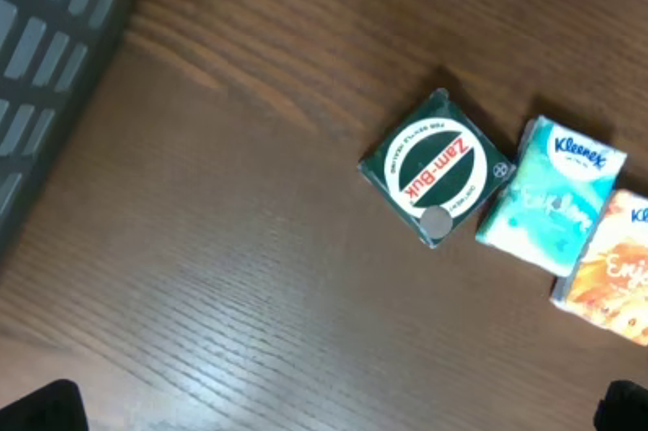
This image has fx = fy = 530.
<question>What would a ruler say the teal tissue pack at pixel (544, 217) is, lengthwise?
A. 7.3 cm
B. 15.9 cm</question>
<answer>A. 7.3 cm</answer>
